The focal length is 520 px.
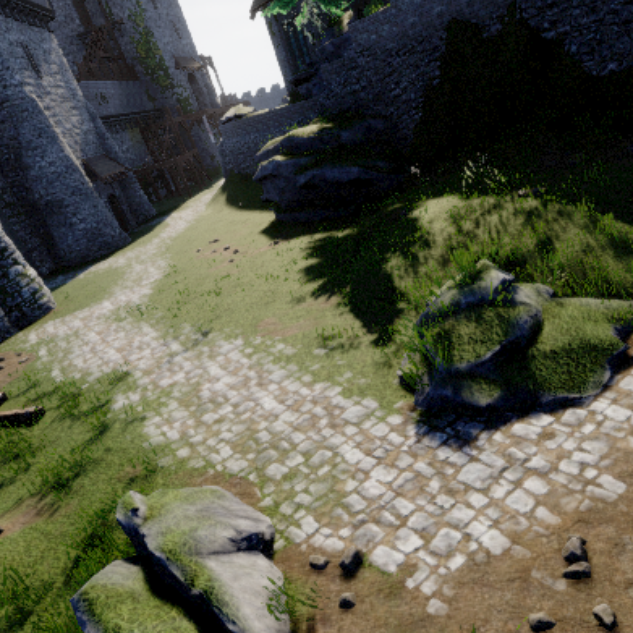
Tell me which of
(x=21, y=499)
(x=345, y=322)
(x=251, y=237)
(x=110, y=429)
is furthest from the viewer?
(x=251, y=237)

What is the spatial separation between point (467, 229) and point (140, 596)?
11680 mm

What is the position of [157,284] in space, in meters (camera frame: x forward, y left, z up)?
(22.48, 6.33, 1.24)

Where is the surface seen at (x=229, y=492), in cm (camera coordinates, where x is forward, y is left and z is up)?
(772, 124, -262)

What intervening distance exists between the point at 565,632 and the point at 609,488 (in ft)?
6.44

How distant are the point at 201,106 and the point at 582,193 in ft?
189

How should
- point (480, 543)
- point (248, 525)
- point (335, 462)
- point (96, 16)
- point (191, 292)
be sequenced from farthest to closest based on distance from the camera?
point (96, 16) > point (191, 292) > point (335, 462) > point (248, 525) > point (480, 543)

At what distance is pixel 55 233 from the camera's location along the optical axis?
3330 cm

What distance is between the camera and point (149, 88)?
55589mm

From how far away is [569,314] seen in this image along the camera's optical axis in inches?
341

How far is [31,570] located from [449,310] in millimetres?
7712

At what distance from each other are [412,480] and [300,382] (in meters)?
4.13

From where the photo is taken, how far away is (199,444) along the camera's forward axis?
973 cm

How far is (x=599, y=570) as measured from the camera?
4.87 m

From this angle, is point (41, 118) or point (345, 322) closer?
point (345, 322)

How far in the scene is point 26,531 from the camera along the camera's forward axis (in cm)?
891

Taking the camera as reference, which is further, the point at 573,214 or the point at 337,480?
the point at 573,214

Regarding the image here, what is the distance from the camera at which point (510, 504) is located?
603 cm

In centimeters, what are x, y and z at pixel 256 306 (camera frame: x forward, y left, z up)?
(1597, 168, 24)

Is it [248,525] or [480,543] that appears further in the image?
[248,525]

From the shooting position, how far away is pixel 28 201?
3322cm

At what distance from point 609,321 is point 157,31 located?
58244 millimetres

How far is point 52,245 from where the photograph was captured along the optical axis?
112ft
